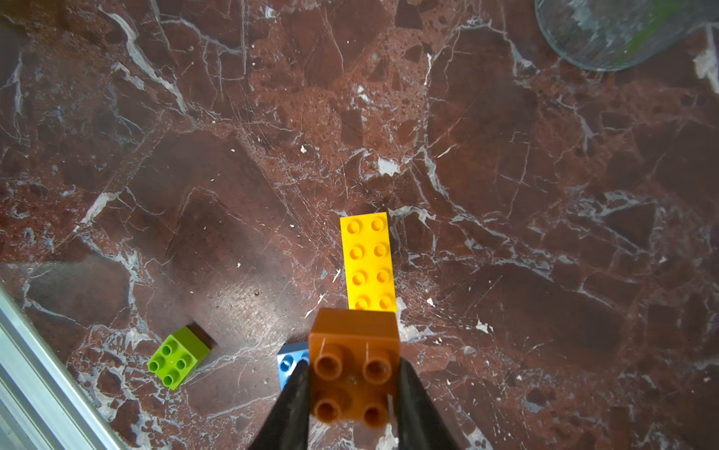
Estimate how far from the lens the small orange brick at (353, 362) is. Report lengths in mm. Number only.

87

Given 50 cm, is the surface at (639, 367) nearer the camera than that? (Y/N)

Y

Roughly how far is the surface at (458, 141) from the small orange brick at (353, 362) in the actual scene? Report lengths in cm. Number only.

21

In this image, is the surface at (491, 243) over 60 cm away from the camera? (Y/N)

N

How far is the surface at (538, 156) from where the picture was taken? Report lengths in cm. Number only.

23

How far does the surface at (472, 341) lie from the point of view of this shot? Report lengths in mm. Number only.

224

